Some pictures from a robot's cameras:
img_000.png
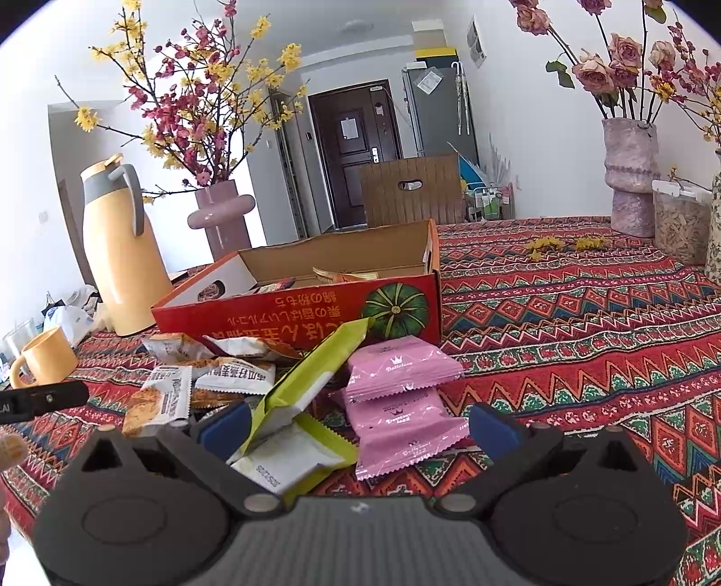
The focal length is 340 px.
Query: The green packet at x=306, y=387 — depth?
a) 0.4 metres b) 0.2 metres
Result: b
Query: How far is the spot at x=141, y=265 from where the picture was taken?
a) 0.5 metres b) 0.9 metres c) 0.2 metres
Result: a
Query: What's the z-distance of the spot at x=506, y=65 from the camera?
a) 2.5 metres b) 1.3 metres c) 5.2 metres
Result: b
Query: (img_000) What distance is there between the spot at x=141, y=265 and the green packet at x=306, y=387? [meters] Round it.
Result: 0.4 metres
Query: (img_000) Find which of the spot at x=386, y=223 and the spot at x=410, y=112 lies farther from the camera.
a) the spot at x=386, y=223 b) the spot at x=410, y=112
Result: b
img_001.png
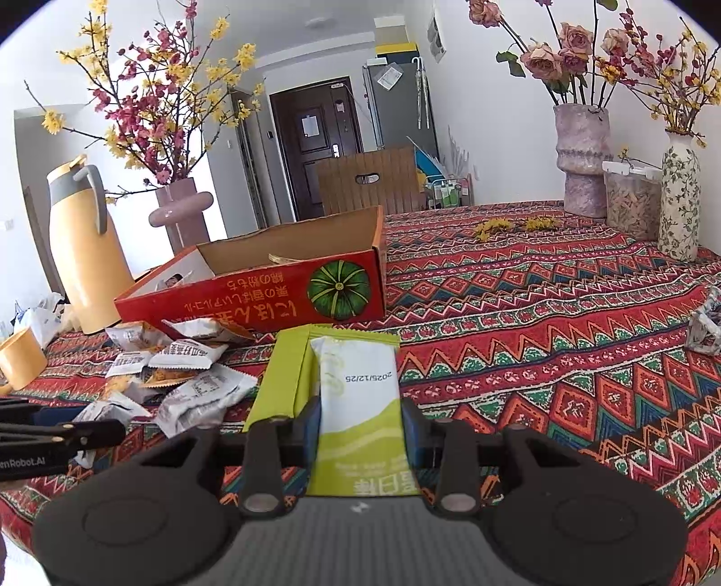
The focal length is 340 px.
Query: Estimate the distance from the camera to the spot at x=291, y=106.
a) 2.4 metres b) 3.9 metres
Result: b
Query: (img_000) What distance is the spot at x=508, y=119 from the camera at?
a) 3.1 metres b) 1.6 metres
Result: b
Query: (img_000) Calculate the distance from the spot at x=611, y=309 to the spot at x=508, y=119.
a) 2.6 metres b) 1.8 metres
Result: b
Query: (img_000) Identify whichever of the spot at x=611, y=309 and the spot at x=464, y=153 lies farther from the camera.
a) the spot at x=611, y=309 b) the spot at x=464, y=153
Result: b
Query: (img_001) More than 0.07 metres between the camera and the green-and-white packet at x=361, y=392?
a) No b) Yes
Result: b
